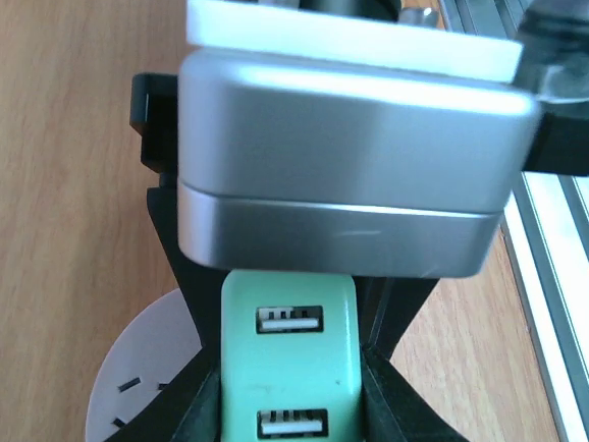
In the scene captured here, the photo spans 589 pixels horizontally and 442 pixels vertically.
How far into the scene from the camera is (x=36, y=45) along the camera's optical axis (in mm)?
248

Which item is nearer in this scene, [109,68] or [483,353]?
[483,353]

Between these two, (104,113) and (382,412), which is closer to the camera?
(382,412)

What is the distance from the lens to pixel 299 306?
2.98 inches

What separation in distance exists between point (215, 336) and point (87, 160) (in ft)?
0.506

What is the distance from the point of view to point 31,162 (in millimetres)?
213

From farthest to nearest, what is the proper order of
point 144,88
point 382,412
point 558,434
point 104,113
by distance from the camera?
point 104,113, point 558,434, point 144,88, point 382,412

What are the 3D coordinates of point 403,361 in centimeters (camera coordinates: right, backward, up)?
(5.0, -18.3, -6.5)

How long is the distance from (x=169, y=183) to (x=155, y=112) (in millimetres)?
22

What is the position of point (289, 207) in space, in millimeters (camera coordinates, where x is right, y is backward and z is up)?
(-1, -51, 2)

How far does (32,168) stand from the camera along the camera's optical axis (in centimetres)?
21.2

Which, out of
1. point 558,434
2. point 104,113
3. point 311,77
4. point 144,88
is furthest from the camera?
point 104,113

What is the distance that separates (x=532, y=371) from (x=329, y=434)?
160 millimetres

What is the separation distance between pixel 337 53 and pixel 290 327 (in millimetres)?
49

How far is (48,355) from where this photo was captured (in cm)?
17.4

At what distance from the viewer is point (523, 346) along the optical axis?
0.623ft

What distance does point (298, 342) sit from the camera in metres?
0.073

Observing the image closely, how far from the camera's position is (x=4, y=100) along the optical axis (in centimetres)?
22.9

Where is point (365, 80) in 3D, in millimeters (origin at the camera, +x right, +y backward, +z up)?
(8, -45, 16)

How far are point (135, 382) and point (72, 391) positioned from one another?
1.77 inches

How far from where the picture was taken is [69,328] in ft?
0.588

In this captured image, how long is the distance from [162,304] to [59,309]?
61 mm

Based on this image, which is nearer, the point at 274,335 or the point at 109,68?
the point at 274,335
